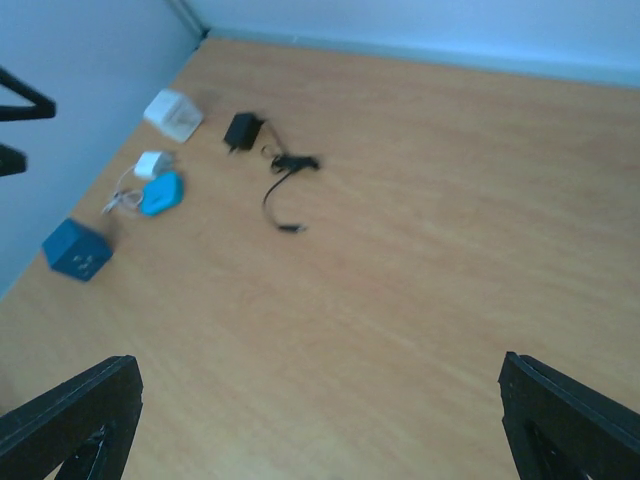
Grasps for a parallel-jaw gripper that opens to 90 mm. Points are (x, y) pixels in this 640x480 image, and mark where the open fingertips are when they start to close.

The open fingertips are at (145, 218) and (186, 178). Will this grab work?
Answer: Yes

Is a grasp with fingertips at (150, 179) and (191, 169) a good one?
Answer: No

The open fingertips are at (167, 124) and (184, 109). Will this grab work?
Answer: No

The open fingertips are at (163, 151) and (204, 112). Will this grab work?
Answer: No

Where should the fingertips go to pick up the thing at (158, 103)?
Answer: [[155, 133], [196, 100]]

